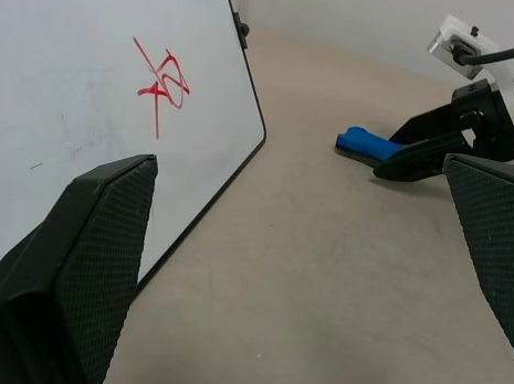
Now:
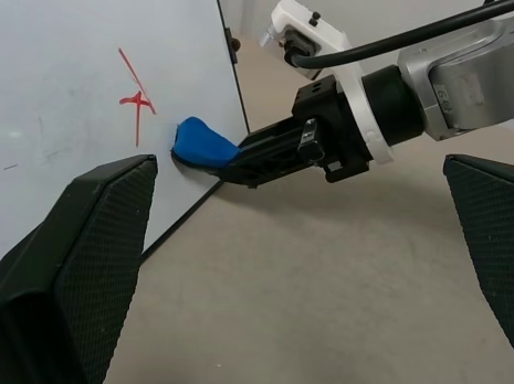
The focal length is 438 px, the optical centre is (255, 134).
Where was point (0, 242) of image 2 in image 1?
hidden
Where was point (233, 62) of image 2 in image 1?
[243, 47]
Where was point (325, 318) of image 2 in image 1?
[357, 301]
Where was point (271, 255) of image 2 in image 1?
[297, 240]
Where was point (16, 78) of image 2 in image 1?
[35, 75]
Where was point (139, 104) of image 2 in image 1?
[157, 94]
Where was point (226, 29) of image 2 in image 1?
[234, 14]
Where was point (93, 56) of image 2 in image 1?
[109, 48]
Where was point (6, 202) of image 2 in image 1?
[34, 202]
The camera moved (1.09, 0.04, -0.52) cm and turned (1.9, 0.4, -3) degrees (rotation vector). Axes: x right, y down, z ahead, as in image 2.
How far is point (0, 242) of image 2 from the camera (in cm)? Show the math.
In image 1: hidden, so can't triangulate
Depth by eye ≈ 17.3 cm
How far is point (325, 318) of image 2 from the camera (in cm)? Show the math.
In image 1: (357, 301)
Lens distortion: small
Without the rotation = (357, 301) rotated by (-1.9, -0.4, 3) degrees = (346, 323)
Parallax in x = 346 - 325 = 21 px
Pixels from centre = 346 - 255 = 91 px
Depth = (focal length * move right - pixels from centre * move ahead) / parallax = (438 * 1.09 - 91 * (-0.52)) / 21 = (477.42 - (-47.32)) / 21 = 524.74 / 21 = 25.0 cm
